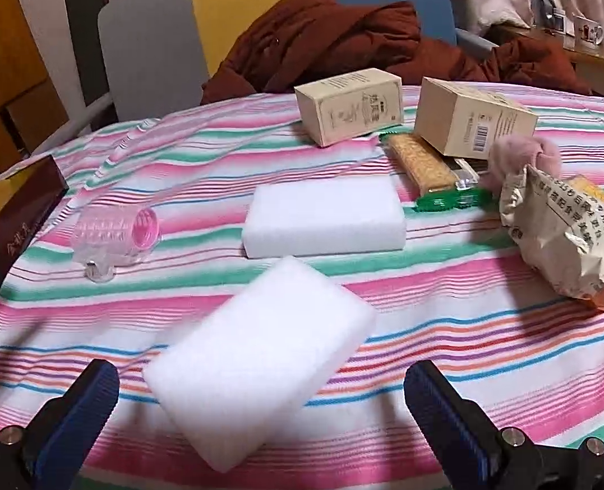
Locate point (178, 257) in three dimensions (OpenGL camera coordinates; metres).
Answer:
(-0.084, -0.008, -0.225)

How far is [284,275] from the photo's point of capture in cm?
16.7

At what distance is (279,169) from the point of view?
29.9 centimetres

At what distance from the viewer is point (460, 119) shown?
0.712 ft

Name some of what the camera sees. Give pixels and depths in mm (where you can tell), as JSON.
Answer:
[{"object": "roller", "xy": [117, 234], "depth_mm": 214}, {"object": "snack bar", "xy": [425, 172], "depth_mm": 233}, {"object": "white sponge", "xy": [257, 360], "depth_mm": 133}, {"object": "crumpled snack bag", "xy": [577, 242]}]

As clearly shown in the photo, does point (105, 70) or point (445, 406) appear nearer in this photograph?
point (445, 406)

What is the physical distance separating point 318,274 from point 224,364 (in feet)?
0.204

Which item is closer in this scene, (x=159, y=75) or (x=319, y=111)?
(x=319, y=111)

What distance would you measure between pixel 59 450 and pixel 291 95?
459mm

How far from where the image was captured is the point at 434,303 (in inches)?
6.63

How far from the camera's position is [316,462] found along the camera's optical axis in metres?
0.116

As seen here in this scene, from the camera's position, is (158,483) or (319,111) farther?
(319,111)

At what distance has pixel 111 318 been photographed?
0.187 metres

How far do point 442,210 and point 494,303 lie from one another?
0.279ft

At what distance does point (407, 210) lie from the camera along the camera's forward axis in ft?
0.758

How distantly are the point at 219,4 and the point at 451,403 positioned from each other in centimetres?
107.1

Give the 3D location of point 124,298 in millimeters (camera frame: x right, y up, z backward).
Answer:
(-114, -34, -201)

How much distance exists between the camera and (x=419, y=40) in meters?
0.409
